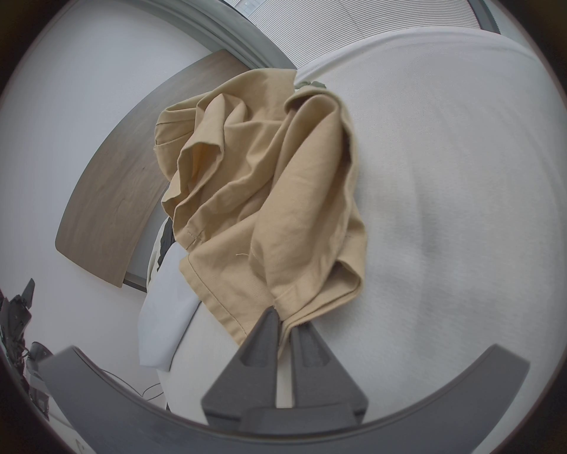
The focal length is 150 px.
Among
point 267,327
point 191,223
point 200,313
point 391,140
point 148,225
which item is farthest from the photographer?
point 148,225

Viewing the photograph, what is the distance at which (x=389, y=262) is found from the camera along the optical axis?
6.6 centimetres

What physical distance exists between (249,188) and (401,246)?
9.5 centimetres

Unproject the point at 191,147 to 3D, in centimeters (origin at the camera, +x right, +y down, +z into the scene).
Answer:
(-6.3, -5.5, 8.9)

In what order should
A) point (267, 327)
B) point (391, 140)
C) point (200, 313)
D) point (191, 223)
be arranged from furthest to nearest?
1. point (200, 313)
2. point (191, 223)
3. point (391, 140)
4. point (267, 327)

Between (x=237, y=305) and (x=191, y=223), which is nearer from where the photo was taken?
(x=237, y=305)

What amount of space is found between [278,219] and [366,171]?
76 millimetres

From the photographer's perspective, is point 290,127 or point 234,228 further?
point 234,228

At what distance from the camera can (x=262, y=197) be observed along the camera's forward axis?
10.2cm

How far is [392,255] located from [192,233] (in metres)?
0.146

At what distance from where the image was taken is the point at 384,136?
9.7 centimetres

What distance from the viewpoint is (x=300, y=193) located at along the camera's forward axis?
66 mm

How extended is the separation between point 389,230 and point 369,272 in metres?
0.025

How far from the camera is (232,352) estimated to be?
0.315ft

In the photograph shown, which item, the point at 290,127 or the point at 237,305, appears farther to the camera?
the point at 237,305

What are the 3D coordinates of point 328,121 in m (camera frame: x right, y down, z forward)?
(0.021, -0.050, 0.062)

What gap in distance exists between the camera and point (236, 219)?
11.0cm

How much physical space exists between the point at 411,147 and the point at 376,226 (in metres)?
0.065

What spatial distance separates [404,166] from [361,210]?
4.2 centimetres

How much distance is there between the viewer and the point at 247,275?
0.098m

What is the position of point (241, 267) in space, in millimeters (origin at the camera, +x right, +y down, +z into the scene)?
(-28, 27, 100)

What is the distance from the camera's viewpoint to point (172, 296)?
183 mm

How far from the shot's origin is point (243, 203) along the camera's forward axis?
0.348 feet
